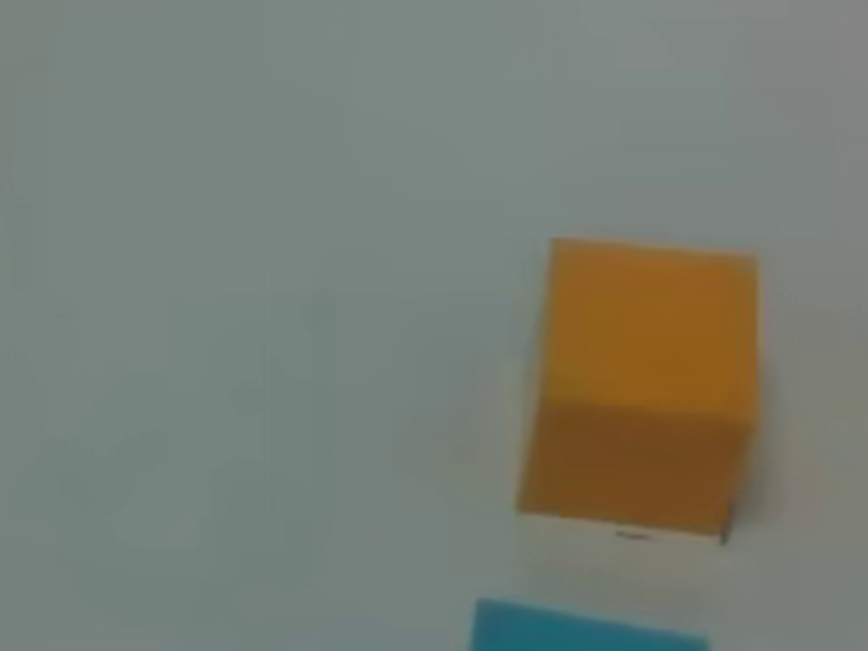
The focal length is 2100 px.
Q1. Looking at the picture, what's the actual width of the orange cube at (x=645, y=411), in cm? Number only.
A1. 4.0

